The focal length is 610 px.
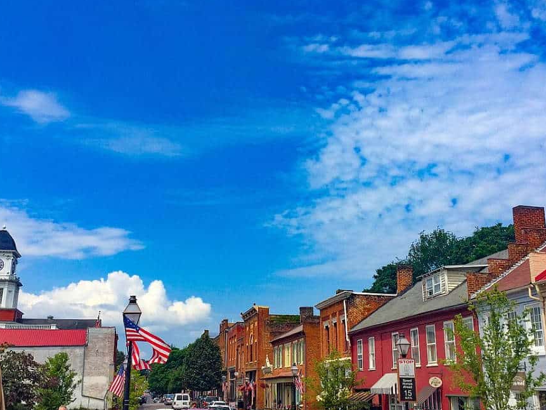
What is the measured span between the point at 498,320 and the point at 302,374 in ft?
108

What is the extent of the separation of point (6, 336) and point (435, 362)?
5231 centimetres

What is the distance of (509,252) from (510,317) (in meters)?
4.50

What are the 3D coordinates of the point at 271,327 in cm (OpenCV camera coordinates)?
(-13, 1331, 6680)

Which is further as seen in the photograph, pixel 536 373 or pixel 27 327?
pixel 27 327

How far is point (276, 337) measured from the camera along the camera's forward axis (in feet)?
214

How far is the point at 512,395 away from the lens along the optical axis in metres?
23.5

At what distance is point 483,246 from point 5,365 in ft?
188

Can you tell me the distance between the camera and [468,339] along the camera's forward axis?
2050cm

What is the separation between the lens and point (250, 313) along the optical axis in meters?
71.1

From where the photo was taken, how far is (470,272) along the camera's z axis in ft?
92.0

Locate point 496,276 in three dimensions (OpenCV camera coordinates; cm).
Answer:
(987, 316, 2712)

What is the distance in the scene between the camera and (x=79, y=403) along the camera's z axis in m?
65.2

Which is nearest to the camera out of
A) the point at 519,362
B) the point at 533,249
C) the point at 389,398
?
the point at 519,362

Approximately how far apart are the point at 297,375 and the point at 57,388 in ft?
49.6

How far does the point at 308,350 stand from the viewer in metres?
51.2

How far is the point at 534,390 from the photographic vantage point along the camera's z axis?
19.4 meters

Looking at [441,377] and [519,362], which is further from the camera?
[441,377]

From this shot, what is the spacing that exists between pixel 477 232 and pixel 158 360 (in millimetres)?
64481

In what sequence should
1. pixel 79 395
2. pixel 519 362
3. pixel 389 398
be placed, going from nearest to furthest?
1. pixel 519 362
2. pixel 389 398
3. pixel 79 395

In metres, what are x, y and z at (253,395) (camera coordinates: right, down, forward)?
(-2.15, 20.89, 67.23)

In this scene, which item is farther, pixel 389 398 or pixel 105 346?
pixel 105 346

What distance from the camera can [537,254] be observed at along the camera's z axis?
2285 centimetres
